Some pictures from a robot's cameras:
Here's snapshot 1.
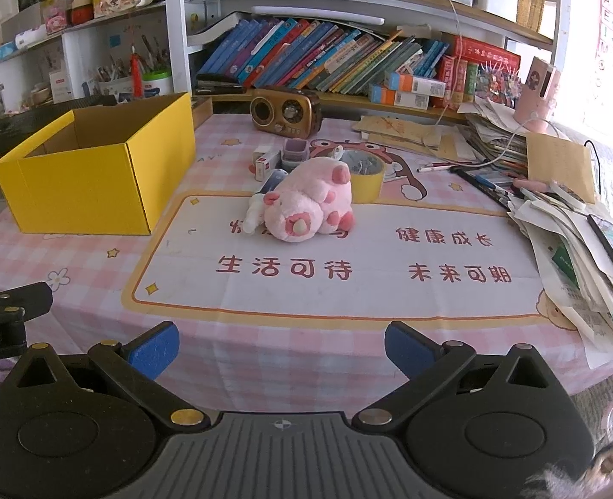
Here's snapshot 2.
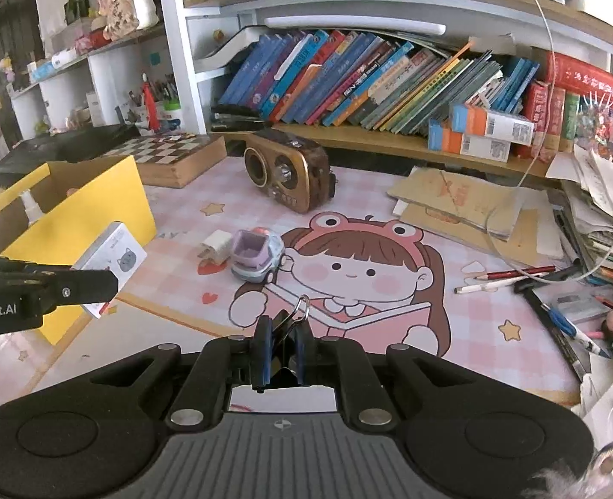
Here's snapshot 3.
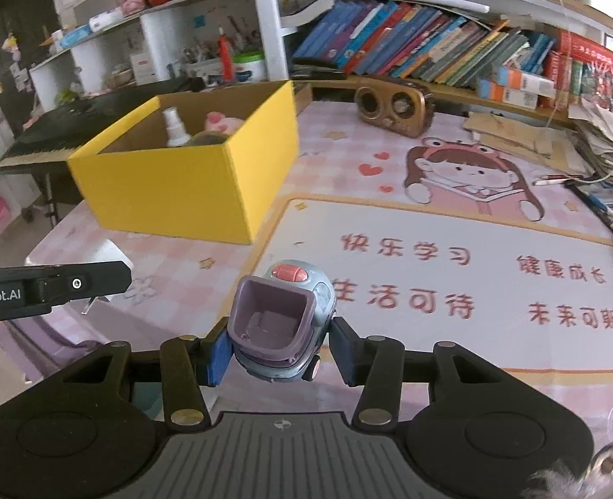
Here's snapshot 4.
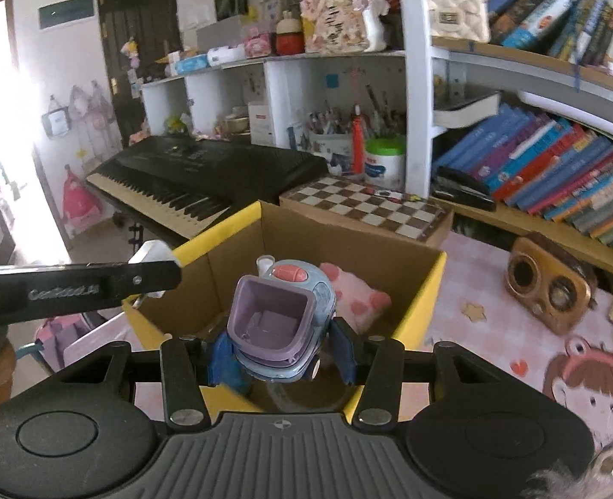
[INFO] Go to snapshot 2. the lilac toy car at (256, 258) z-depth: 11.9 in.
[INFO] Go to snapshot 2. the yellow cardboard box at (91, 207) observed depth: 11.4 in.
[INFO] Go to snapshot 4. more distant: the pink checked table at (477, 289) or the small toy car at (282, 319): The pink checked table.
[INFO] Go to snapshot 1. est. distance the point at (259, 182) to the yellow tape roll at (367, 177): 6.1 in.
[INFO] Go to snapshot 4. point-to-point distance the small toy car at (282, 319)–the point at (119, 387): 3.0 in.
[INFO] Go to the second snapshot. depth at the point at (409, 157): 19.9 in.
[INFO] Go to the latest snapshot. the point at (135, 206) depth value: 27.9 in.
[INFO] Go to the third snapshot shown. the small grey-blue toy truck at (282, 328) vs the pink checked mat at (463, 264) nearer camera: The small grey-blue toy truck.
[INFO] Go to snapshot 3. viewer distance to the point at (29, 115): 54.0 in.
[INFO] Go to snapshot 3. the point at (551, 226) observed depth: 12.8 in.
